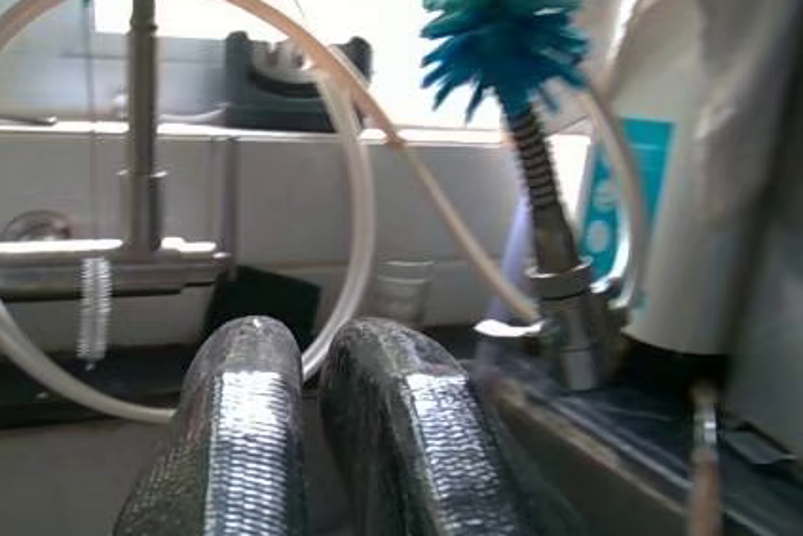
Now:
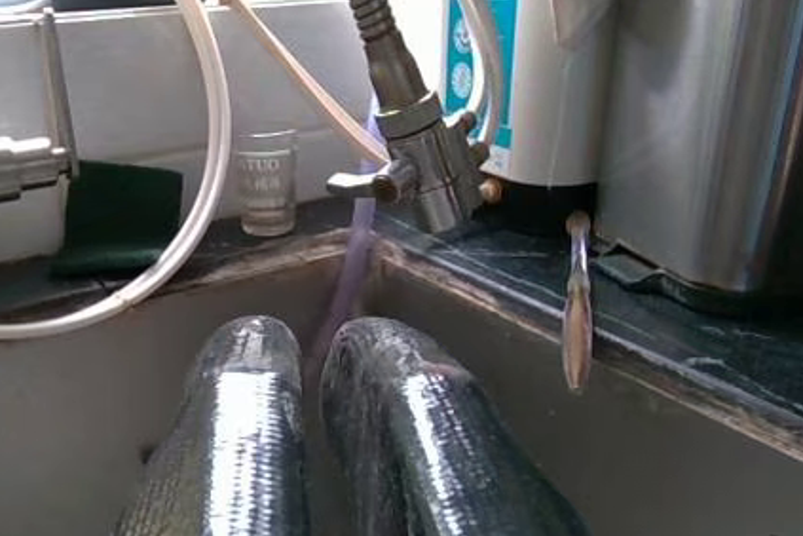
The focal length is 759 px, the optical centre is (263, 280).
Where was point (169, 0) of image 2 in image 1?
[331, 129]
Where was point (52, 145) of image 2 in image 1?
[215, 249]
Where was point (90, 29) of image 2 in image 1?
[260, 149]
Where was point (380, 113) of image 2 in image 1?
[537, 273]
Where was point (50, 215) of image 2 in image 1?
[199, 312]
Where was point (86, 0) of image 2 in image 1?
[256, 120]
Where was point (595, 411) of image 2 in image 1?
out of view
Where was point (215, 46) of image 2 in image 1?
[367, 174]
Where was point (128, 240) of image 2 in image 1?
hidden
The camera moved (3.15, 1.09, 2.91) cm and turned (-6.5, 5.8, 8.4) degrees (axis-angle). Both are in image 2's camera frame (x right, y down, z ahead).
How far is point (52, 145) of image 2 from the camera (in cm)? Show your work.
Same point in image 1: (215, 249)
Lens distortion: small
With the camera's turn undone = (215, 249) rotated by (6.5, -5.8, -8.4) degrees = (126, 175)
Parallax in x = 126 - 52 = 74 px
Pixels from centre = 126 - 263 = -137 px
Depth = (focal length · move right - pixels from centre · move ahead) / parallax = (759 · 3.15 - (-137) · 2.91) / 74 = (2390.85 - (-398.67)) / 74 = 2789.52 / 74 = 37.7 cm
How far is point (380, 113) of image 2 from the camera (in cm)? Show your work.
Same point in image 1: (537, 273)
Lens distortion: small
With the camera's turn undone = (537, 273) rotated by (6.5, -5.8, -8.4) degrees = (445, 154)
Parallax in x = 445 - 380 = 65 px
Pixels from centre = 445 - 263 = 182 px
Depth = (focal length · move right - pixels from centre · move ahead) / parallax = (759 · 3.15 - 182 · 2.91) / 65 = (2390.85 - 529.62) / 65 = 1861.23 / 65 = 28.6 cm
